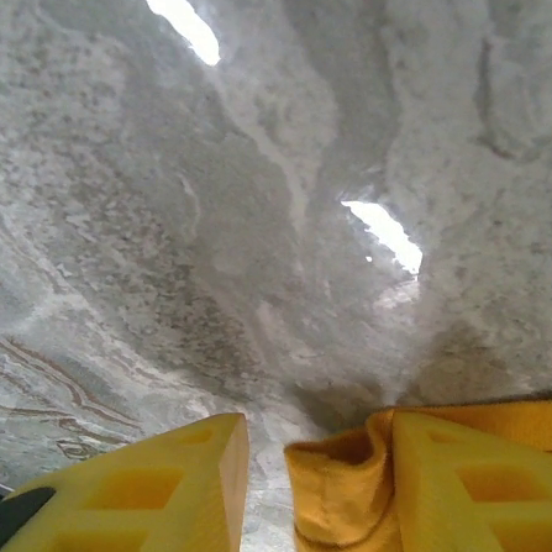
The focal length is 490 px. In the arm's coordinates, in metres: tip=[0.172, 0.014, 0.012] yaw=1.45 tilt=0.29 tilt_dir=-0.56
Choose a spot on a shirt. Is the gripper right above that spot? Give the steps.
Shirt: at (334, 478)
Going straight down, the gripper lands at: (316, 438)
Error right in the picture ≈ 0.004 m
Error up in the picture ≈ -0.002 m
Picture right, in the arm's axes = (cos(yaw), sin(yaw)) = (cos(1.45), sin(1.45)) = (0.121, 0.993)
Picture up, in the arm's axes = (-sin(yaw), cos(yaw)) = (-0.993, 0.121)
Move = error right × picture right + error up × picture up = 0.004 × (0.121, 0.993) + (-0.002) × (-0.993, 0.121) = (0.002, 0.004) m
Target = tip + move = (0.172, 0.014) + (0.002, 0.004) = (0.174, 0.018) m
Distance to move = √(0.002² + 0.004²) = 0.004 m
Lined up (within 0.02 m)? 0.004 < 0.02, so yes
